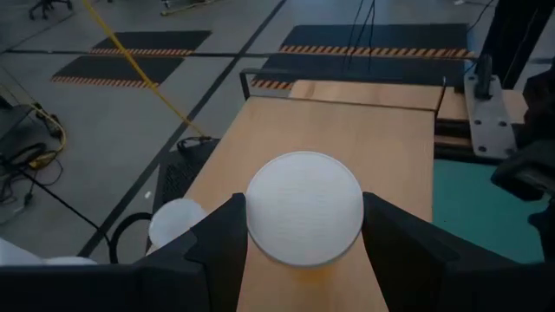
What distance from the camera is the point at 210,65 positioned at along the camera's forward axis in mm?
2375

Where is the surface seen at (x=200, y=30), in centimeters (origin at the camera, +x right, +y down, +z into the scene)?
(-82.2, -132.6, 289.5)

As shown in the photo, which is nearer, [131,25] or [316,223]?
[316,223]

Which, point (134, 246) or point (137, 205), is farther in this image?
point (137, 205)

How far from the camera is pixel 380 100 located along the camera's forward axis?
48.0 cm

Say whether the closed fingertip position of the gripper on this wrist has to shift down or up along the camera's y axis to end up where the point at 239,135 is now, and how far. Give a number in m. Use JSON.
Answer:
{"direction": "up", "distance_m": 0.042}

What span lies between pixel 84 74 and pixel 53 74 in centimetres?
44.2

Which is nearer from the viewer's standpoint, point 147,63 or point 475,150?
point 475,150

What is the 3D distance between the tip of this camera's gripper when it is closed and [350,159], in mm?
135

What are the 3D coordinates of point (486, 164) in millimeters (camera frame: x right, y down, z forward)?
(270, 7, 365)

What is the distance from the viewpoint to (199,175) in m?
0.252

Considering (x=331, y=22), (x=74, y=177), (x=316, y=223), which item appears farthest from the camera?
(x=331, y=22)

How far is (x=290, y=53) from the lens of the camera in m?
2.249

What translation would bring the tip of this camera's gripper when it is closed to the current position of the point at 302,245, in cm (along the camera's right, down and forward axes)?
(-0.3, 1.0, -1.6)

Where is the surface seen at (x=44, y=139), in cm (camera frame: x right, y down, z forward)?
(-180.6, -15.1, 213.1)

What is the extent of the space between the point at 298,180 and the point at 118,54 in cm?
345.1

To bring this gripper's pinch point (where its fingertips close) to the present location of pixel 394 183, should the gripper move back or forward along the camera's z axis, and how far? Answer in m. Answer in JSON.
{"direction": "forward", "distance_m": 0.103}

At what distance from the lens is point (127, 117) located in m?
2.114

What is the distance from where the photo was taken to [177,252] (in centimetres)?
6.3

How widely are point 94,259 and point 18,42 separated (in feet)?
12.415

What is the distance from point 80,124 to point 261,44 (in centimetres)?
160.1

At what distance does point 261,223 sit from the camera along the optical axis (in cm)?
9.9

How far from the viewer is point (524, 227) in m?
0.308

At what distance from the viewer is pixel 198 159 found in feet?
2.971

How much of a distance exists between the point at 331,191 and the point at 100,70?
3.302m

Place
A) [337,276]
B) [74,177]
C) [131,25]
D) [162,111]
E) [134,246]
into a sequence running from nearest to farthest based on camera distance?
[337,276] → [134,246] → [74,177] → [162,111] → [131,25]

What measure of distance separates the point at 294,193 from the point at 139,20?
4.182 m
